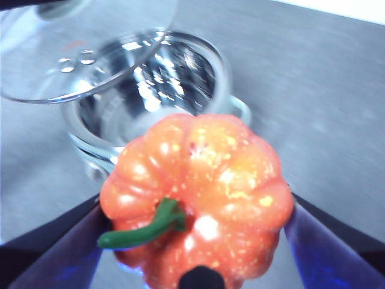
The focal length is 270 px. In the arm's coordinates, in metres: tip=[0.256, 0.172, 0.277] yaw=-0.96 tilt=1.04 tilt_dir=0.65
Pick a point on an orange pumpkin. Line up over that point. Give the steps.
Orange pumpkin: pixel (205, 181)
Where the gripper would land: (197, 195)
Error right in the image ≈ 0.005 m
Error up in the image ≈ -0.018 m, ignoring height (the point only appears above the landing spot because of the viewpoint)
Image right, in the arm's axes = (cos(yaw), sin(yaw)) = (cos(-0.96), sin(-0.96)) = (0.574, -0.819)
Image up, in the arm's axes = (-sin(yaw), cos(yaw)) = (0.819, 0.574)
Move = error right × image right + error up × image up = 0.005 × (0.574, -0.819) + (-0.018) × (0.819, 0.574) = (-0.012, -0.014) m
New position = tip + move = (0.256, 0.172) + (-0.012, -0.014) = (0.244, 0.158) m
Length of the move = √((-0.012)² + (-0.014)²) = 0.018 m
Lined up to begin with (within 0.02 m)? 0.018 < 0.02, so yes
